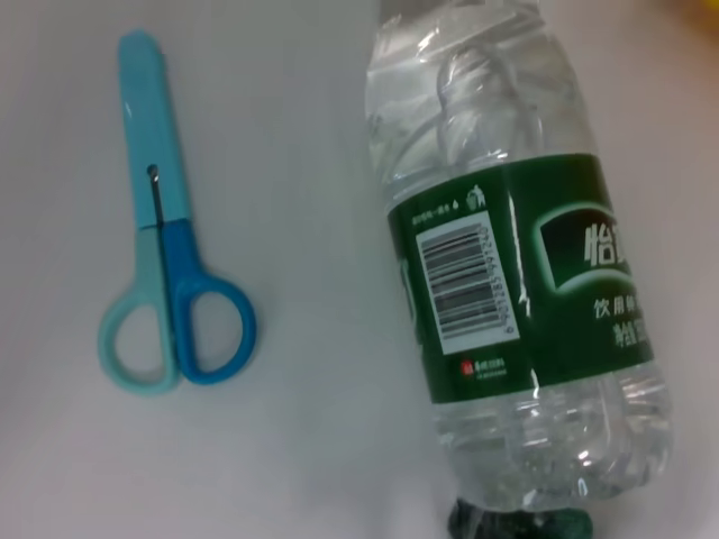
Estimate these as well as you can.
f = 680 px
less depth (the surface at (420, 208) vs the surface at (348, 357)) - the surface at (420, 208)
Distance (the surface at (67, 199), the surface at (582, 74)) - 7.0 inches
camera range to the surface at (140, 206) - 8.9 inches
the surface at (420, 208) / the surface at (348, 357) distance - 2.5 inches
